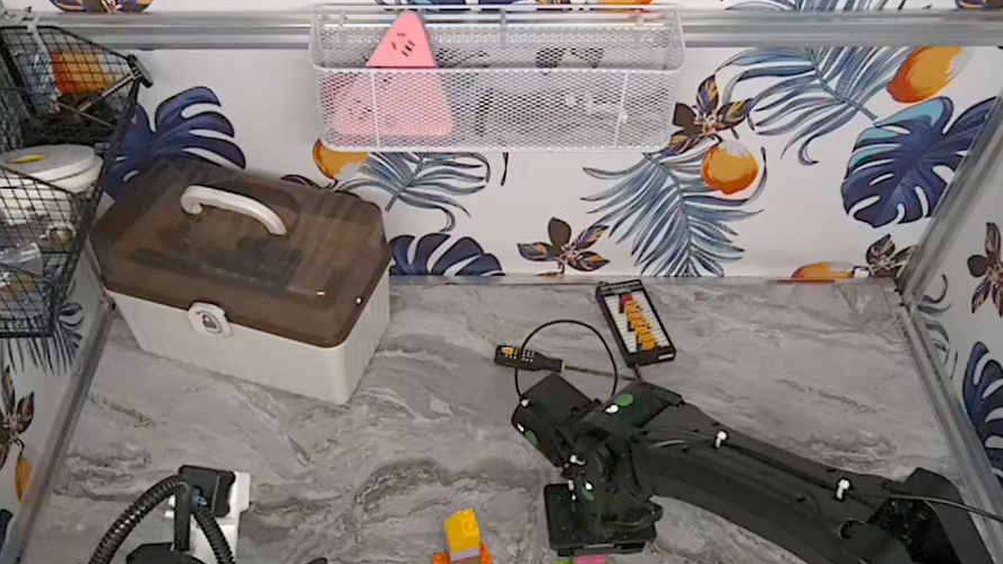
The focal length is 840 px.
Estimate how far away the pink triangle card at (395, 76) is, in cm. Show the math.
Physical span: about 12.6 cm
Edges: (395, 16), (395, 137)
Span in pixels = 137 - 16 = 121 px
Depth = focal length * physical span / span in pixels = 840 * 12.6 / 121 = 87.5 cm
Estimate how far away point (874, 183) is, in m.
1.13
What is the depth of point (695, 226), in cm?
120.2
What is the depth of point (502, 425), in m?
1.07
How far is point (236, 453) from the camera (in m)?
1.05
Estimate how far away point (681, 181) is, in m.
1.14
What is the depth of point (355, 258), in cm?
97.5
